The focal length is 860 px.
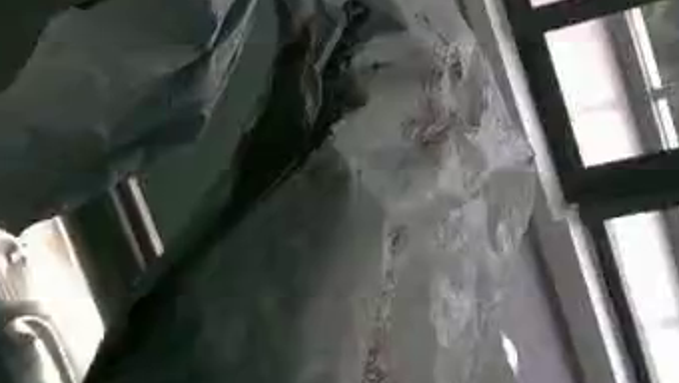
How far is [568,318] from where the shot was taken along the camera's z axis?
245.7 centimetres

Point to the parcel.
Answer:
(328, 328)

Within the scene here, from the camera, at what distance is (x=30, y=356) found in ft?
1.03

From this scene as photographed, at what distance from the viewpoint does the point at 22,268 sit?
0.32 metres

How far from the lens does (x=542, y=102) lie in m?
2.38
